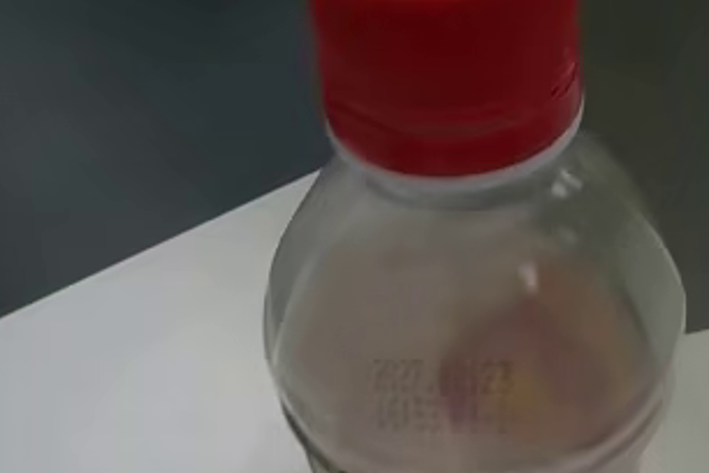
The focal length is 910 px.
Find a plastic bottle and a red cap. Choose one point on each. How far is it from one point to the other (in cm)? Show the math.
Plastic bottle: pixel (476, 351), depth ~ 11.9 cm
Red cap: pixel (436, 22), depth ~ 9.2 cm
Offset in the image plane ~ 3.3 cm
Depth offset = 11.9 - 9.2 = 2.7 cm
Total distance = sqrt(offset in the image plane**2 + depth offset**2) = sqrt(3.3**2 + 2.7**2) = 4.3 cm
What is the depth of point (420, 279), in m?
0.12
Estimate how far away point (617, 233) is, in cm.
12.7
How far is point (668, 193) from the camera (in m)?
0.28
